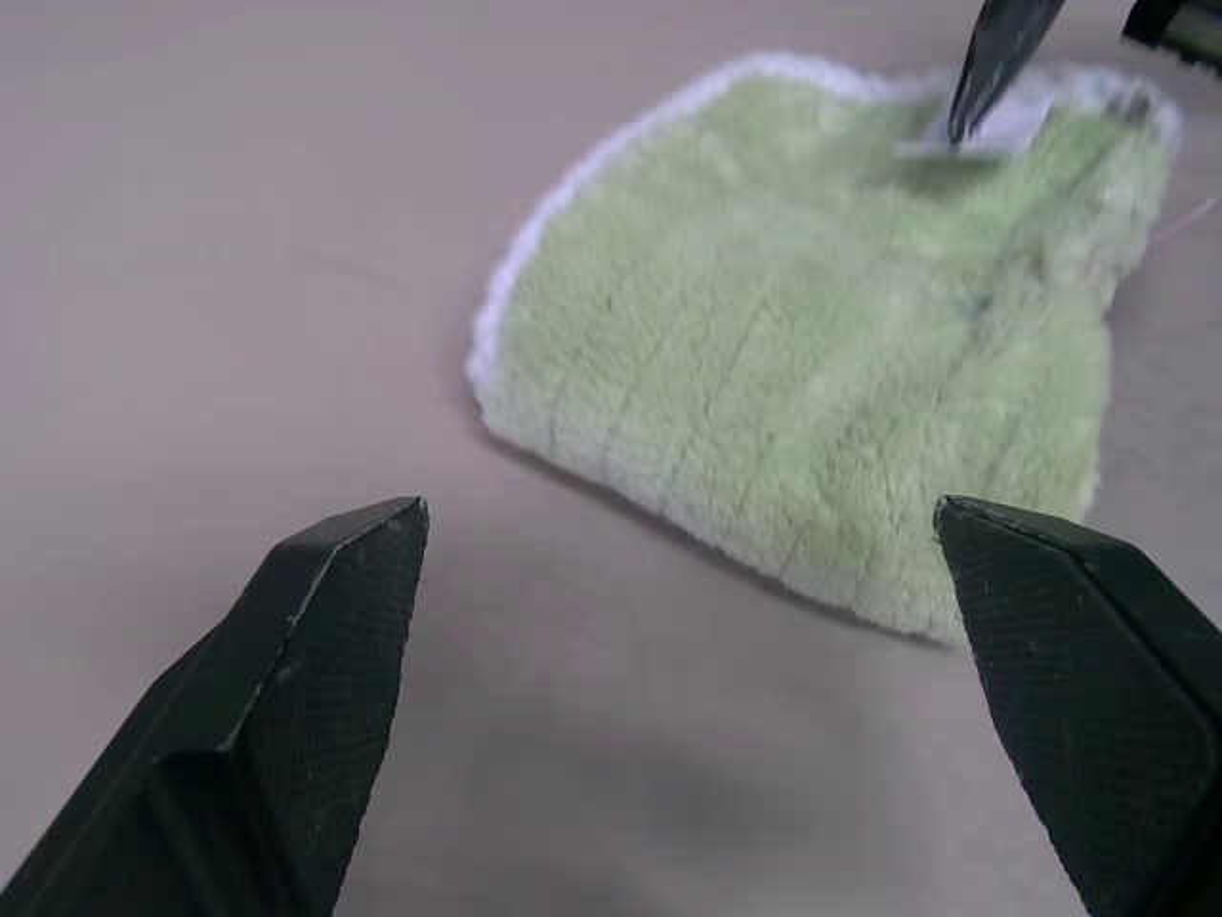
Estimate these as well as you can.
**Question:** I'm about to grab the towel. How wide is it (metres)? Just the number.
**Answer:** 0.124

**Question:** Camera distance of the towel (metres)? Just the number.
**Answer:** 0.146

